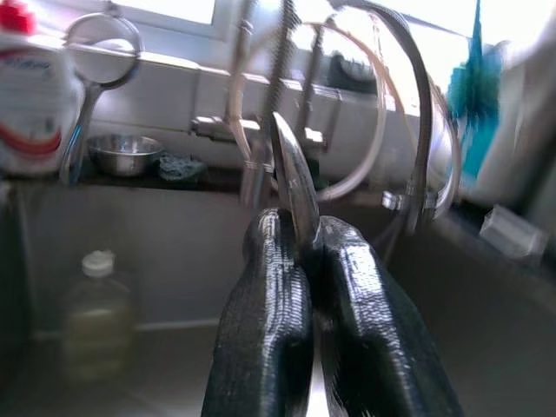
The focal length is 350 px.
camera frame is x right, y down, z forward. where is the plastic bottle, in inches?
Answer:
-9.3, -4.9, 13.4
